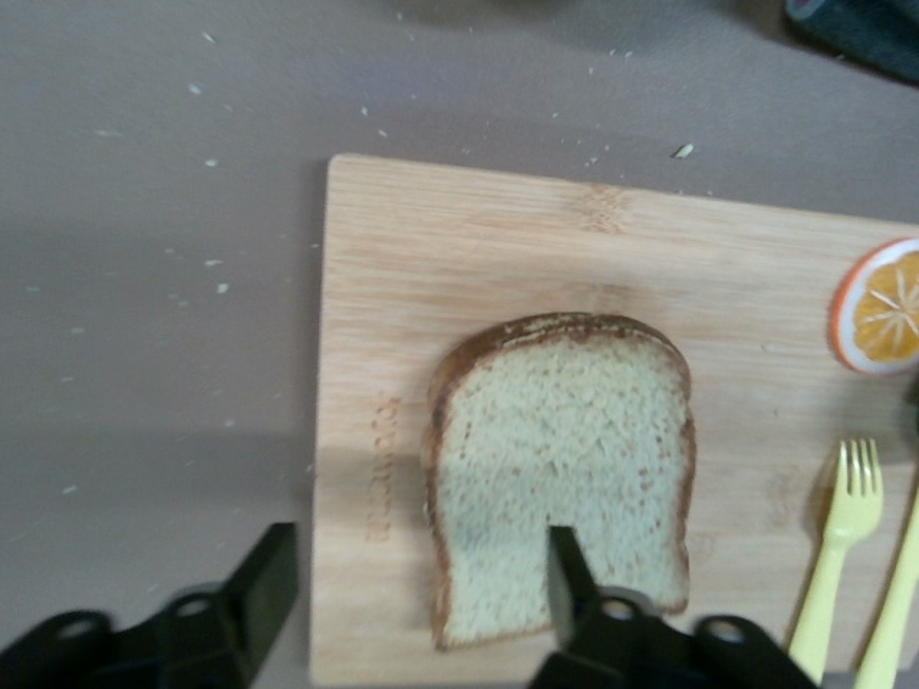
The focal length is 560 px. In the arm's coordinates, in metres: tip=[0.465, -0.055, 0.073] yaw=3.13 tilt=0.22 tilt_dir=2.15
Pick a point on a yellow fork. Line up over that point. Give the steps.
Yellow fork: pixel (846, 533)
Going straight down, the gripper lands at: (414, 447)
Offset right in the picture ≈ 0.197 m
Offset up in the picture ≈ -0.054 m
Picture right, in the arm's axes = (cos(yaw), sin(yaw)) = (cos(3.13), sin(3.13)) = (-1.000, 0.012)
Picture up, in the arm's axes = (-sin(yaw), cos(yaw)) = (-0.012, -1.000)
Move = offset right * picture right + offset up * picture up = 0.197 * (-1.000, 0.012) + (-0.054) * (-0.012, -1.000) = (-0.196, 0.056) m
Target = tip + move = (0.465, -0.055) + (-0.196, 0.056) = (0.269, 0.001) m
Length of the move = sqrt((-0.196)^2 + 0.056^2) = 0.204 m
Lined up before moving (within 0.02 m)? 0.204 >= 0.02, so no
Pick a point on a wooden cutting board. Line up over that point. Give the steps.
Wooden cutting board: pixel (388, 287)
Going straight down, the gripper lands at: (414, 447)
Offset right in the picture ≈ -0.008 m
Offset up in the picture ≈ 0.066 m
Picture right, in the arm's axes = (cos(yaw), sin(yaw)) = (cos(3.13), sin(3.13)) = (-1.000, 0.012)
Picture up, in the arm's axes = (-sin(yaw), cos(yaw)) = (-0.012, -1.000)
Move = offset right * picture right + offset up * picture up = -0.008 * (-1.000, 0.012) + 0.066 * (-0.012, -1.000) = (0.007, -0.066) m
Target = tip + move = (0.465, -0.055) + (0.007, -0.066) = (0.472, -0.121) m
Length of the move = sqrt(0.007^2 + (-0.066)^2) = 0.066 m
Lined up before moving (within 0.02 m)? 0.066 >= 0.02, so no
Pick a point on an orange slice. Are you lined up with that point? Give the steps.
Orange slice: pixel (883, 302)
Going straight down, the gripper lands at: (414, 447)
Offset right in the picture ≈ 0.191 m
Offset up in the picture ≈ 0.055 m
Picture right, in the arm's axes = (cos(yaw), sin(yaw)) = (cos(3.13), sin(3.13)) = (-1.000, 0.012)
Picture up, in the arm's axes = (-sin(yaw), cos(yaw)) = (-0.012, -1.000)
Move = offset right * picture right + offset up * picture up = 0.191 * (-1.000, 0.012) + 0.055 * (-0.012, -1.000) = (-0.192, -0.053) m
Target = tip + move = (0.465, -0.055) + (-0.192, -0.053) = (0.273, -0.108) m
Length of the move = sqrt((-0.192)^2 + (-0.053)^2) = 0.199 m
Lined up (within 0.02 m)? 0.199 >= 0.02, so no
